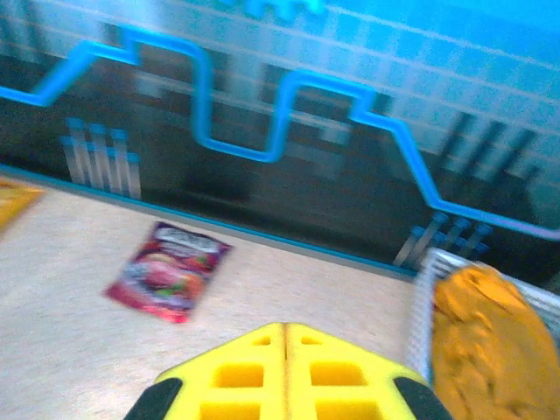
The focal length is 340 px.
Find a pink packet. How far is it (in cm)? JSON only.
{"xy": [165, 267], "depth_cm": 49.7}
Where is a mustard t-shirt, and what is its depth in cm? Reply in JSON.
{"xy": [489, 349], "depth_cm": 45.3}
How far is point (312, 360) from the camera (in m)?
0.071
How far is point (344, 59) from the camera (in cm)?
42.0
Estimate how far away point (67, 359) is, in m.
0.414
